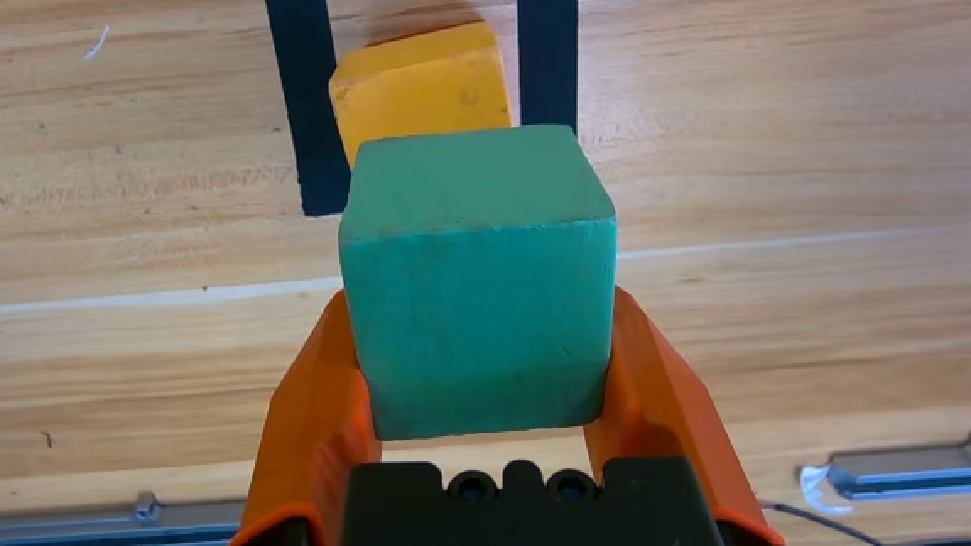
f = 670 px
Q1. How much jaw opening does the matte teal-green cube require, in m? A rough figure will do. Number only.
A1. 0.04

